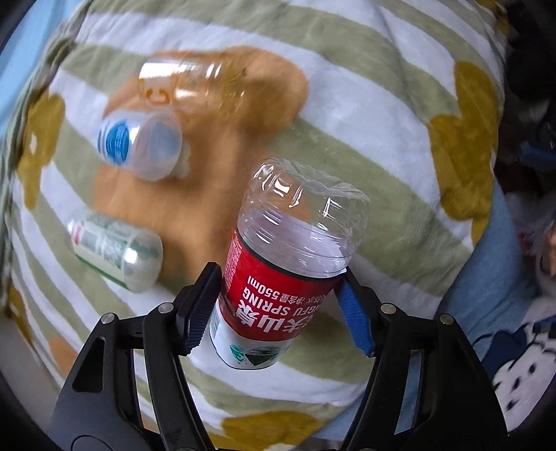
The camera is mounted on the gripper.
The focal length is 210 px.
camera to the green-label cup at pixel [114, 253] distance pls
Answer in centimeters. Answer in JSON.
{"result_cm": 13.6}
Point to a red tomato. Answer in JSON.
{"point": null}
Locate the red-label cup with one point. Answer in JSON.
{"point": [278, 287]}
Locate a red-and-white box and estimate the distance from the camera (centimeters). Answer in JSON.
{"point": null, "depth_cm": null}
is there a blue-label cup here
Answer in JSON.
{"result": true}
